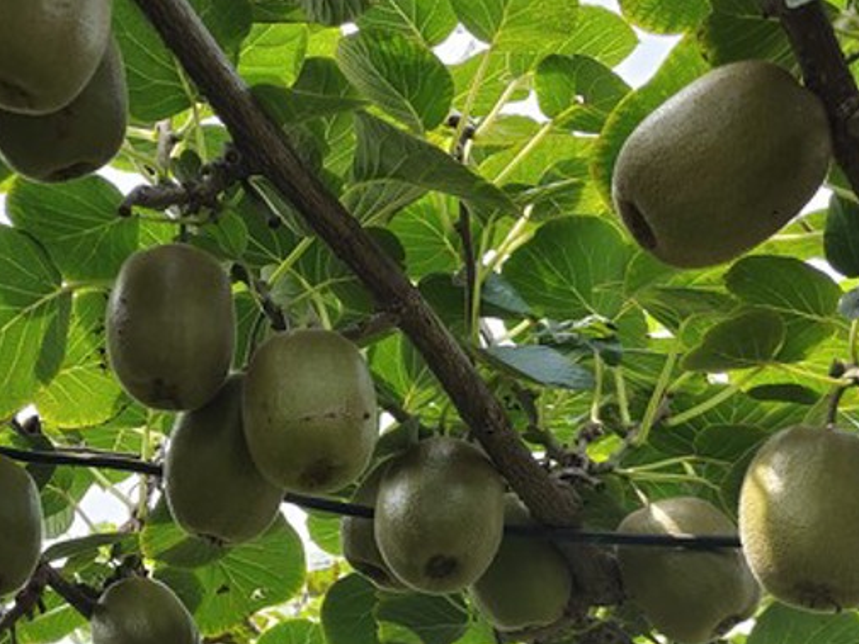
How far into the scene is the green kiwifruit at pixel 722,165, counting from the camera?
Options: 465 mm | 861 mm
861 mm

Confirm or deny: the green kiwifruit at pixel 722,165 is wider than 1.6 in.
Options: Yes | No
Yes

